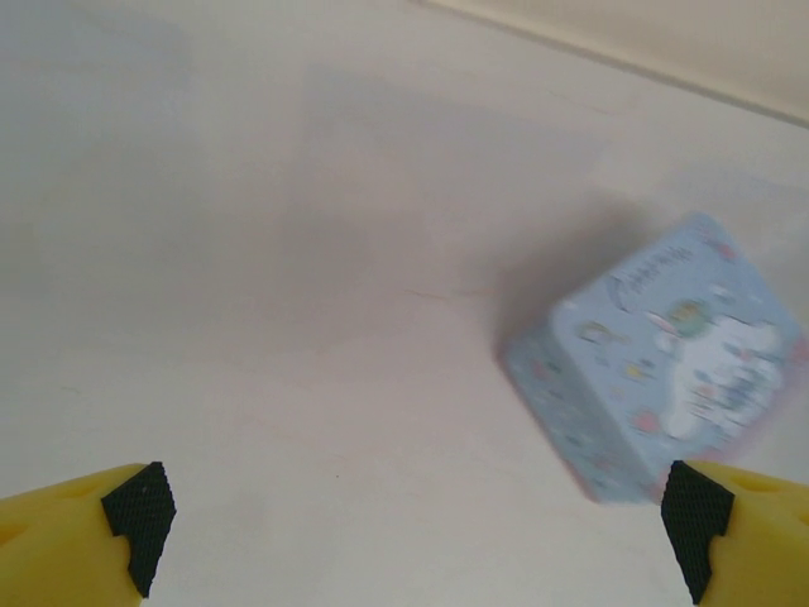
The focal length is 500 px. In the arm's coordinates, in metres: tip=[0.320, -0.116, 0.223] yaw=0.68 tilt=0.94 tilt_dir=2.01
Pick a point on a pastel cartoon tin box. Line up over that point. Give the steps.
Pastel cartoon tin box: pixel (659, 366)
Going straight down, the gripper lands at: (297, 514)
Error right in the image: about 0.194 m
Error up in the image: about 0.079 m
Image right, in the arm's axes = (cos(yaw), sin(yaw)) = (cos(0.68), sin(0.68)) = (0.778, 0.629)
Image up, in the arm's axes = (-sin(yaw), cos(yaw)) = (-0.629, 0.778)
Move = error right * image right + error up * image up = 0.194 * (0.778, 0.629) + 0.079 * (-0.629, 0.778) = (0.101, 0.183) m
Target = tip + move = (0.320, -0.116) + (0.101, 0.183) = (0.421, 0.067) m
Distance to move = sqrt(0.101^2 + 0.183^2) = 0.209 m
Lined up already (within 0.02 m)? 0.209 >= 0.02, so no
